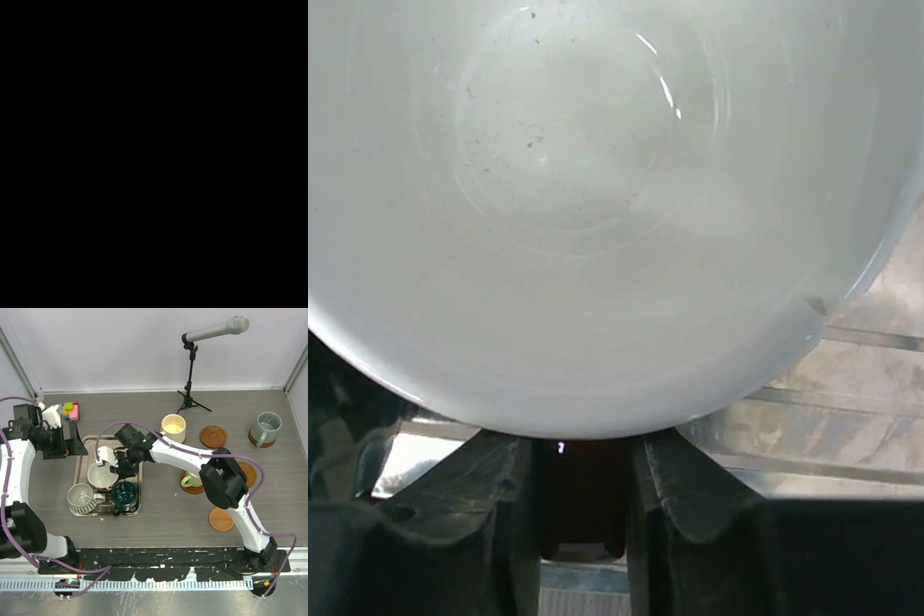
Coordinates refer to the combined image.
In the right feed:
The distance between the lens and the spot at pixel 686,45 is 15 centimetres.
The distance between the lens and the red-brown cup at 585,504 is 11 centimetres.
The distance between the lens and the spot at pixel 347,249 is 10 centimetres.
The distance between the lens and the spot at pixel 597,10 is 16 centimetres.
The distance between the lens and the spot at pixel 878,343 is 19 centimetres.
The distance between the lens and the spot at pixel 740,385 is 11 centimetres.
